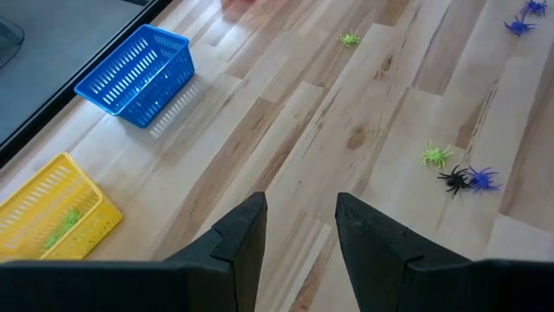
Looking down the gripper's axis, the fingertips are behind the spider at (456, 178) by 17.3 centimeters.
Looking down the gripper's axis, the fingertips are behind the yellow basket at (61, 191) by 22.9 centimeters.
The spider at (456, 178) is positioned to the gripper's right.
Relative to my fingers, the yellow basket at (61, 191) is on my left.
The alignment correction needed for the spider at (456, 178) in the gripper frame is 17.7 centimeters to the right and 6.4 centimeters down.
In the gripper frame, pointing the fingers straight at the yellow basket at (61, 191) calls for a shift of 29.7 centimeters to the left and 11.0 centimeters down.
